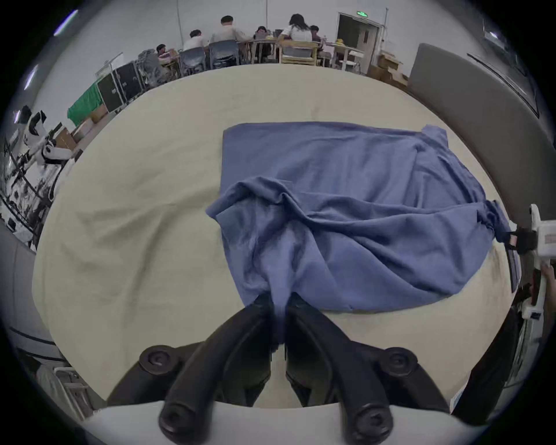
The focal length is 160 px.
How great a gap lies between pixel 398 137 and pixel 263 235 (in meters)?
0.365

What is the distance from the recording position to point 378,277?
0.153 m

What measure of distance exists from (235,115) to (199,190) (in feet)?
0.722

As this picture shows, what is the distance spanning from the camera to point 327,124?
0.274 m

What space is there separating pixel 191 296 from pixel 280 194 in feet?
0.478

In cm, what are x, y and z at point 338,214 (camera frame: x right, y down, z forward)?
(7.1, -1.1, 18.7)

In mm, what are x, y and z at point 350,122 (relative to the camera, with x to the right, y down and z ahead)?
(163, -226, 302)

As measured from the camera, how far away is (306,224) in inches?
7.15

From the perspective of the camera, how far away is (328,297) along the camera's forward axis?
14.8cm

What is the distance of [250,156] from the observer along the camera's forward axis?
0.745 ft

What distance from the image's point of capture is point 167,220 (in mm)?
174

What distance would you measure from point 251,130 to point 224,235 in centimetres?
20.3

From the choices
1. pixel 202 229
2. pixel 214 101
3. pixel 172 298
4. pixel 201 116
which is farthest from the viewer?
pixel 214 101

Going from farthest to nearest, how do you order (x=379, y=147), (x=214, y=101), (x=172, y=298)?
(x=214, y=101)
(x=379, y=147)
(x=172, y=298)

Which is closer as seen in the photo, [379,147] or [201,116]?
[379,147]

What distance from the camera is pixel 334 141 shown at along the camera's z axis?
25.0cm

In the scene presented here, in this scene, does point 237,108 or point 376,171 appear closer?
point 376,171

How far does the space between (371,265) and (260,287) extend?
0.120 meters

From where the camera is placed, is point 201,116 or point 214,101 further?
point 214,101

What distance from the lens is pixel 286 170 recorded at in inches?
8.29

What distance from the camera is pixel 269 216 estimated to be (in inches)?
7.03

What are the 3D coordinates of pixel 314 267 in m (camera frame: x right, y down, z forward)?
(0.035, 0.043, 0.156)

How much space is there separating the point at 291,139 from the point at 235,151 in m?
0.093
